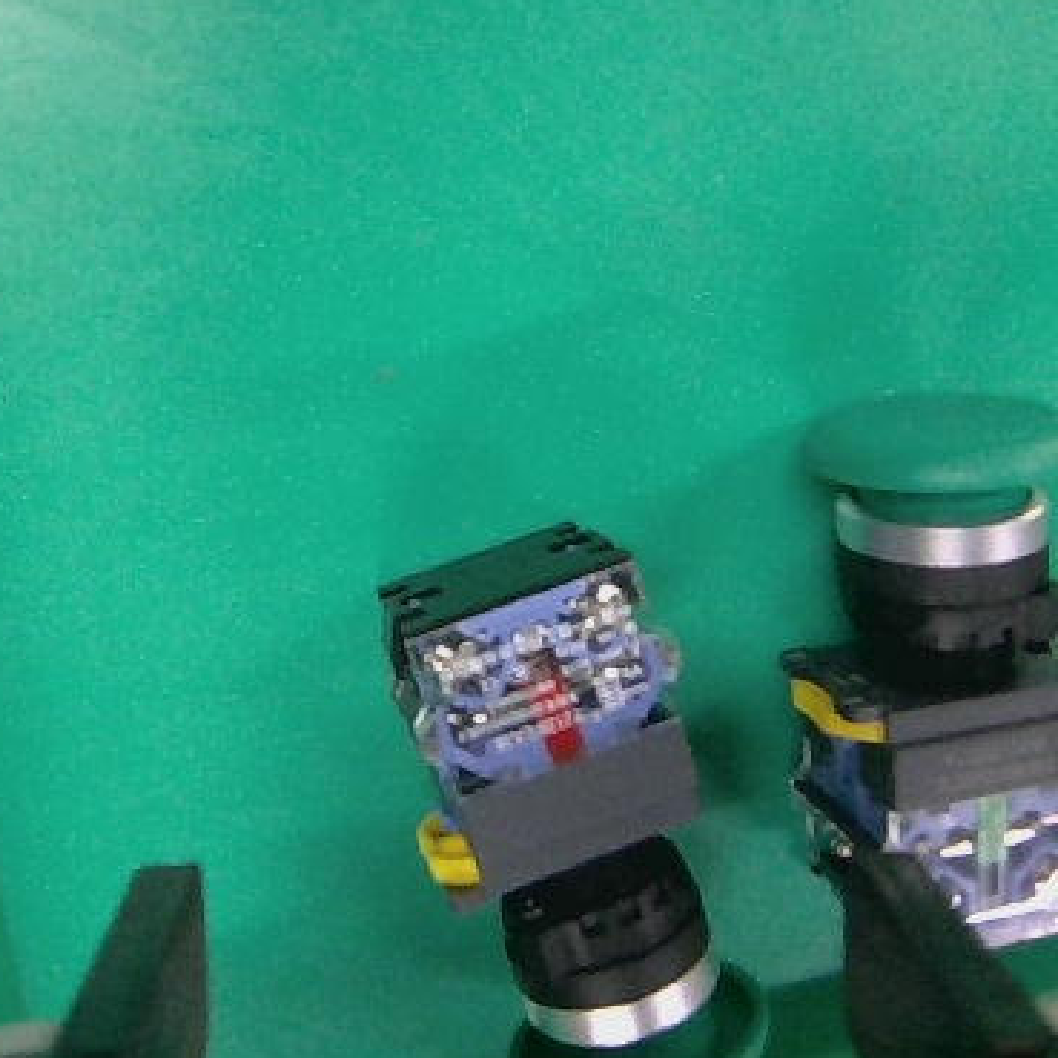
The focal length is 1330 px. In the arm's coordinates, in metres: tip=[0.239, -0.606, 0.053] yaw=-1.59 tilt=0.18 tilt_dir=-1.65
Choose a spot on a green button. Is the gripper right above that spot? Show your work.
Green button: at (543, 735)
Going straight down, the gripper lands at: (485, 846)
Gap right in the picture ≈ 0.009 m
Gap up in the picture ≈ 0.015 m
Picture right, in the arm's axes = (cos(yaw), sin(yaw)) = (cos(-1.59), sin(-1.59)) = (-0.019, -1.000)
Picture up, in the arm's axes = (-sin(yaw), cos(yaw)) = (1.000, -0.019)
Move = gap right × picture right + gap up × picture up = 0.009 × (-0.019, -1.000) + 0.015 × (1.000, -0.019) = (0.015, -0.009) m
Goal = tip + move = (0.239, -0.606) + (0.015, -0.009) = (0.254, -0.615) m
Distance to move = √(0.015² + (-0.009)²) = 0.017 m
Lined up (within 0.02 m)? 0.017 < 0.02, so yes
